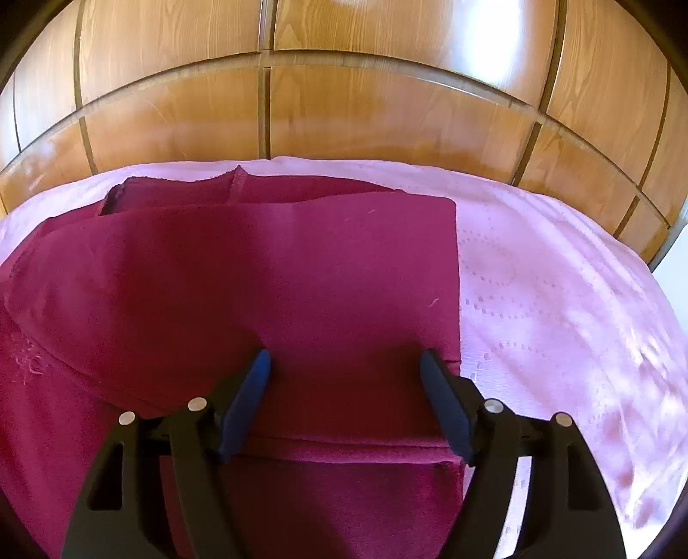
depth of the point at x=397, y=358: 11.7 cm
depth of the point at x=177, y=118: 27.4 cm
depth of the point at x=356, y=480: 8.5 cm
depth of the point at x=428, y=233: 14.5 cm
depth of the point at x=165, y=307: 11.6 cm
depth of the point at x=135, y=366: 9.9 cm
